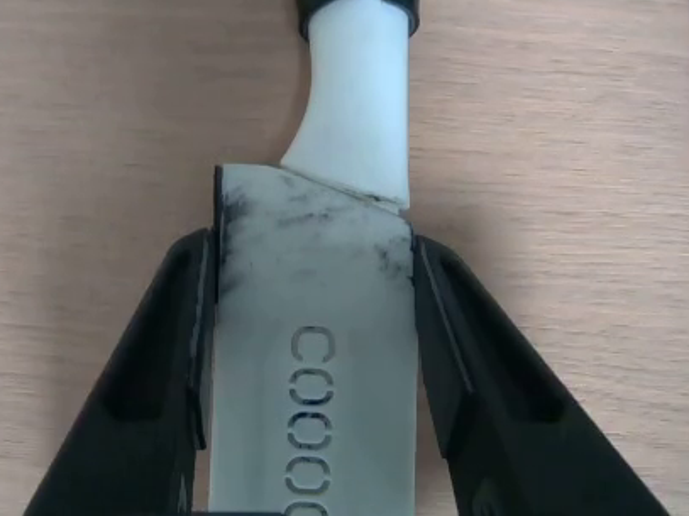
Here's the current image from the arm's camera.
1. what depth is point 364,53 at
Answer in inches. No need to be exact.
5
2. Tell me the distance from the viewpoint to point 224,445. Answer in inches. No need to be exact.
4
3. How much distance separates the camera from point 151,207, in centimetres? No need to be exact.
14
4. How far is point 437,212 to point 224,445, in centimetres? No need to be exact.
8
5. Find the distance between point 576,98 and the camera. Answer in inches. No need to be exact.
6
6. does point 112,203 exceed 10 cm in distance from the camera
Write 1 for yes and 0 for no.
1
